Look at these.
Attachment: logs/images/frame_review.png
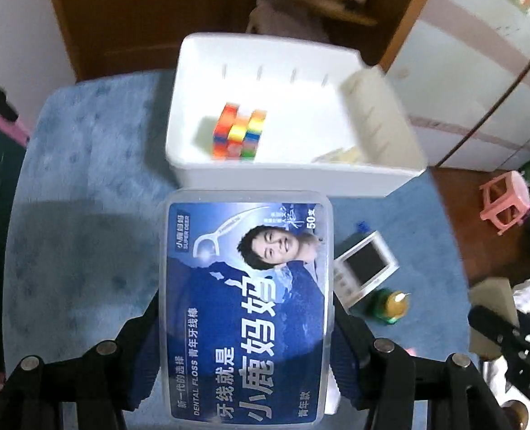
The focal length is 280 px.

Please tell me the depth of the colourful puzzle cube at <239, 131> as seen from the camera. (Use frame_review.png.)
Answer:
About 12.0 inches.
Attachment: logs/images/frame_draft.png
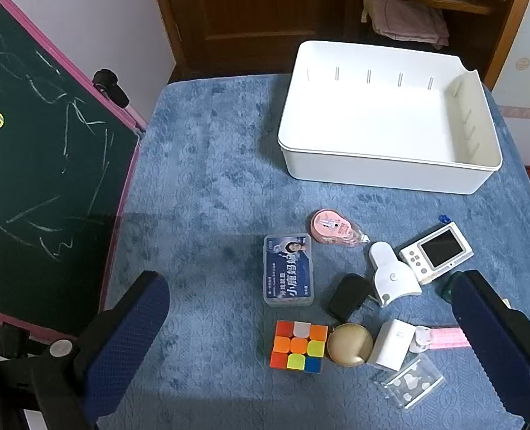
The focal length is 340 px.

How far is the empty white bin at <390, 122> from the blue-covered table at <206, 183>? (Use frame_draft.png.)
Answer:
About 12.2 inches.
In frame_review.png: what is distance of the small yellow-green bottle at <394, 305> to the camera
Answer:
About 10.5 inches.
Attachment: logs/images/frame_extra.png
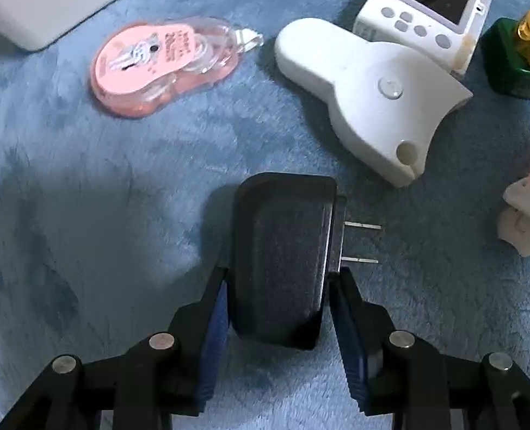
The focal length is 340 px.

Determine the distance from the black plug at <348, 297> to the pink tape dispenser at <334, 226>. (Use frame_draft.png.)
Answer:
About 3.8 inches.
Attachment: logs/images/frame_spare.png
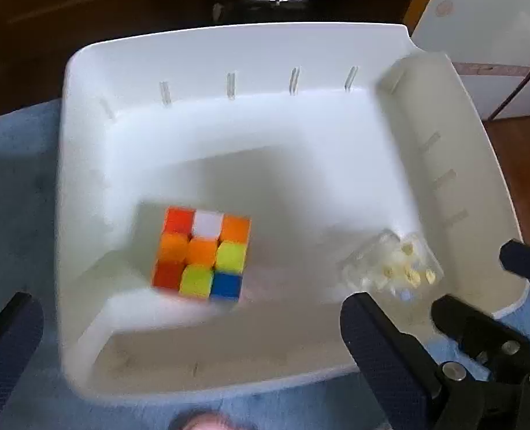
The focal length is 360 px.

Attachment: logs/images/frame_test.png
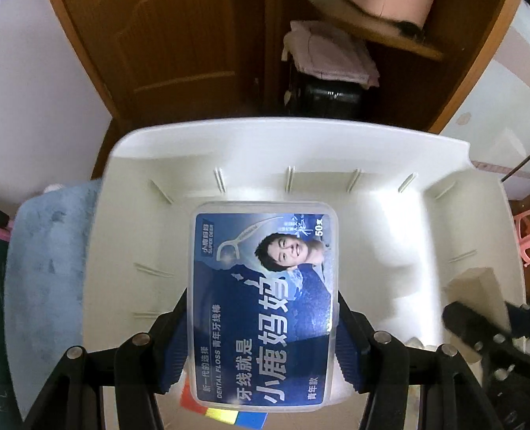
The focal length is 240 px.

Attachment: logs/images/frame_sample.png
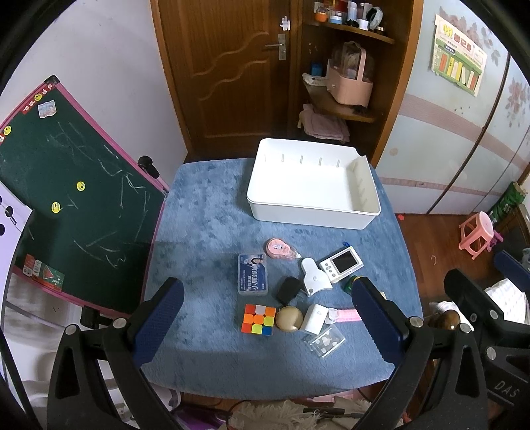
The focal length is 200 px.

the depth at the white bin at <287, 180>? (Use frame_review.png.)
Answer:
About 11.9 inches.
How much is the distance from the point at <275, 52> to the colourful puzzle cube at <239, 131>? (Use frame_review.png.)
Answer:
About 7.0 inches.
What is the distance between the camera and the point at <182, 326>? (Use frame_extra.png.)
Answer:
About 3.3 inches.
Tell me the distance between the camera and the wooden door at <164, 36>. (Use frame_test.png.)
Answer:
About 28.6 inches.
